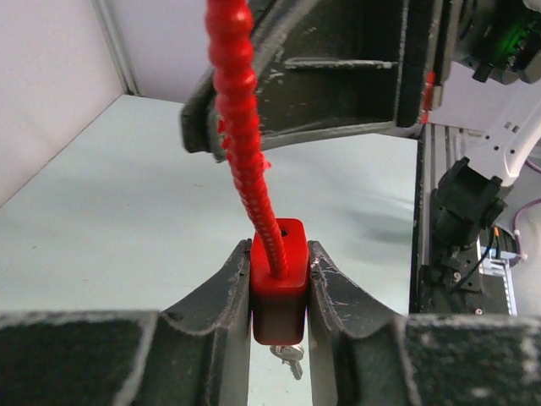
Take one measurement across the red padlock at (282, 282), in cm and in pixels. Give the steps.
Actual span ≈ 1.5 cm
Endpoints: (250, 282), (308, 282)
Span in the image = 308 - 250 = 58 px
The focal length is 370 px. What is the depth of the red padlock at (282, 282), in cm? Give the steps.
Distance from the camera = focal length * actual span / span in the image = 370 * 1.5 / 58 = 9.6 cm
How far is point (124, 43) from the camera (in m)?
0.859
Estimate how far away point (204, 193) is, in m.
0.661
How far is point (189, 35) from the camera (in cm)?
79.9
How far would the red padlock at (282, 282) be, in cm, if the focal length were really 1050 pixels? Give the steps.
Distance from the camera = focal length * actual span / span in the image = 1050 * 1.5 / 58 = 27.2 cm
